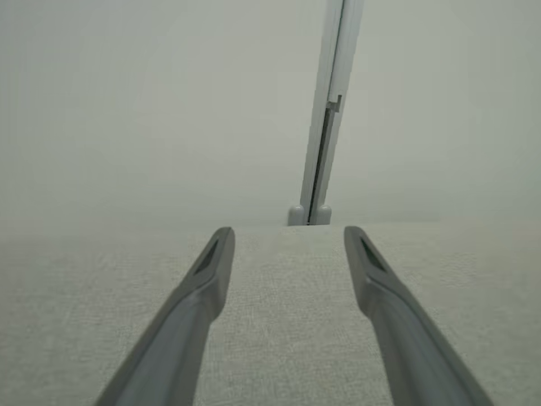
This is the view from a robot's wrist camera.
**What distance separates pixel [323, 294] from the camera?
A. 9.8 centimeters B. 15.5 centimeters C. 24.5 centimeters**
C.

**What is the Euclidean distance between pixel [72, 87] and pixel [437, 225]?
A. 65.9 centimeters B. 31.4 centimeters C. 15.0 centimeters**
A.

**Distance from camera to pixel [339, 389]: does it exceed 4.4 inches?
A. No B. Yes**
B.

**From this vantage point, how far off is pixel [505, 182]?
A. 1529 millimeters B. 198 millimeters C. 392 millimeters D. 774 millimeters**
D.

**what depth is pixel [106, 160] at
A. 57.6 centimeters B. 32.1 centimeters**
A.

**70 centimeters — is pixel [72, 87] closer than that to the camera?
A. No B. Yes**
B.

